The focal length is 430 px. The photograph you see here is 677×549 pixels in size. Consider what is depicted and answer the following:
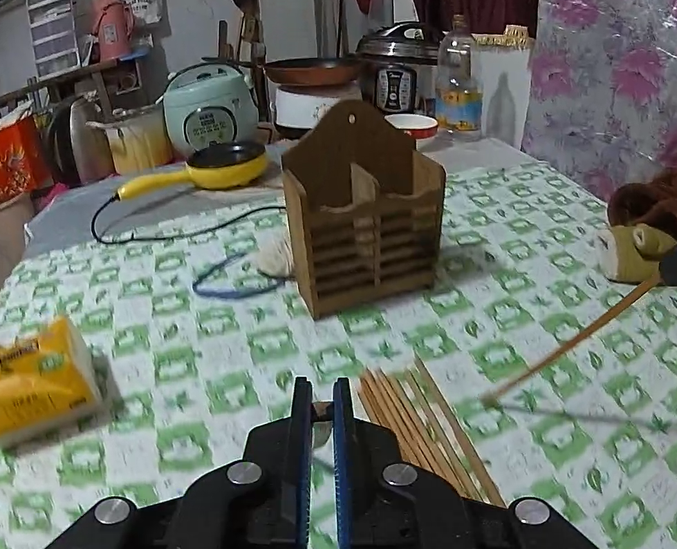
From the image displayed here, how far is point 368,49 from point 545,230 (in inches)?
28.60

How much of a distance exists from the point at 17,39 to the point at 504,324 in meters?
2.681

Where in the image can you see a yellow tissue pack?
(33, 383)

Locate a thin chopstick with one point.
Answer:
(568, 346)

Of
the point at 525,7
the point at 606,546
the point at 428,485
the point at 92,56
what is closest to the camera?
the point at 428,485

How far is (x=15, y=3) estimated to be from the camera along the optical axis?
1.475 meters

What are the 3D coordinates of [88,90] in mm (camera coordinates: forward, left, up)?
(1647, 1190, 895)

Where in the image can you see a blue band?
[230,284]

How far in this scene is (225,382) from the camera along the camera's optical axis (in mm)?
356

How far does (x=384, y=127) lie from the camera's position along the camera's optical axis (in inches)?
16.08

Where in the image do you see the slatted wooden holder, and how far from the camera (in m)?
(363, 222), 0.390 m

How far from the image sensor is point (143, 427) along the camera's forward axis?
0.314 m

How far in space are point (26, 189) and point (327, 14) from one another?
5.793 feet

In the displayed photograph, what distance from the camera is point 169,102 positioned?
85.7cm

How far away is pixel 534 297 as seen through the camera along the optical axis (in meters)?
0.437

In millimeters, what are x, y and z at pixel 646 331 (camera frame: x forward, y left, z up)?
(380, -343, -60)

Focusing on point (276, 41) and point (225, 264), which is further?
point (276, 41)

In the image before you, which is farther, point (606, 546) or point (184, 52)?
point (184, 52)

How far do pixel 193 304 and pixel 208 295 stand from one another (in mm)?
20

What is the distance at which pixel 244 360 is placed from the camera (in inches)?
14.86

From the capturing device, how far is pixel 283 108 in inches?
38.10
